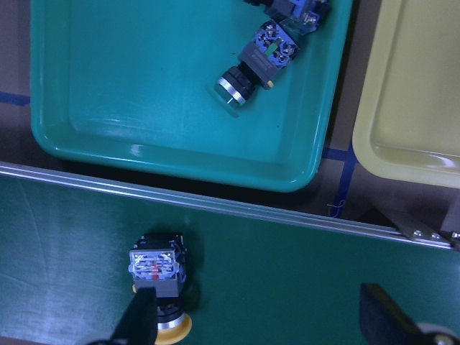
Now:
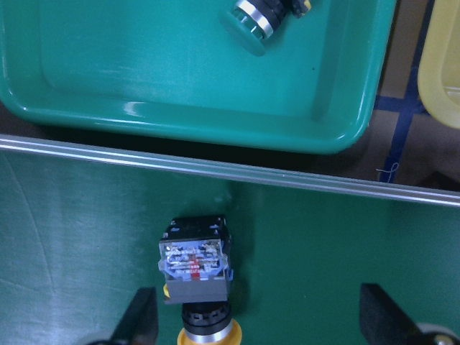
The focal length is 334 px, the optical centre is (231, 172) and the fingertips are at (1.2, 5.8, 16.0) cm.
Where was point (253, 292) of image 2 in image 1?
[203, 293]
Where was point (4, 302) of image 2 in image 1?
[9, 295]
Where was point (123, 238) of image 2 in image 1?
[105, 248]
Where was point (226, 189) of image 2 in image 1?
[185, 214]
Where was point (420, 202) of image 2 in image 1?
[352, 234]
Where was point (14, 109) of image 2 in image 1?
[48, 148]
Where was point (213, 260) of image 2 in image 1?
[168, 266]
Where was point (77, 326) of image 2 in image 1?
[66, 316]
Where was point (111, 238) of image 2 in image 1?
[95, 247]
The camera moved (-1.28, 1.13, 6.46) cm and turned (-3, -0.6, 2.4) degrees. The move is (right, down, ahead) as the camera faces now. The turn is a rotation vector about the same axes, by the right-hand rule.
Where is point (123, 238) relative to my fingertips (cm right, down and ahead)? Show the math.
Match in image 1: (105, 248)
Lens distortion: too large to triangulate
Depth ≈ 18.8 cm
Right of the camera = (x - centre x) * depth / focal length = (123 - 231) * 18.8 / 334 = -6.1 cm
Down from the camera = (y - centre y) * depth / focal length = (238 - 172) * 18.8 / 334 = 3.7 cm
Offset = (right, down, depth) - fingertips = (-6.1, 3.7, 18.8) - (1.2, 5.8, 16.0) = (-7.3, -2.1, 2.8) cm
Between the fingers? no
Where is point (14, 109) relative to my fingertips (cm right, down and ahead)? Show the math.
Match in image 1: (48, 148)
Lens distortion: small
With the camera's turn undone = (48, 148) rotated by (3, 0.6, -2.4) degrees = (50, 138)
Parallax in x = 50 - 14 = 36 px
Pixels from centre = 50 - 231 = -181 px
Depth = (focal length * move right - pixels from centre * move ahead) / parallax = (334 * (-1.28) - (-181) * 6.46) / 36 = (-427.52 - (-1169.26)) / 36 = 741.74 / 36 = 20.6 cm
Right of the camera = (x - centre x) * depth / focal length = (14 - 231) * 20.6 / 334 = -13.4 cm
Down from the camera = (y - centre y) * depth / focal length = (109 - 172) * 20.6 / 334 = -3.9 cm
Offset = (right, down, depth) - fingertips = (-13.4, -3.9, 20.6) - (1.2, 5.8, 16.0) = (-14.6, -9.7, 4.6) cm
Between the fingers? no
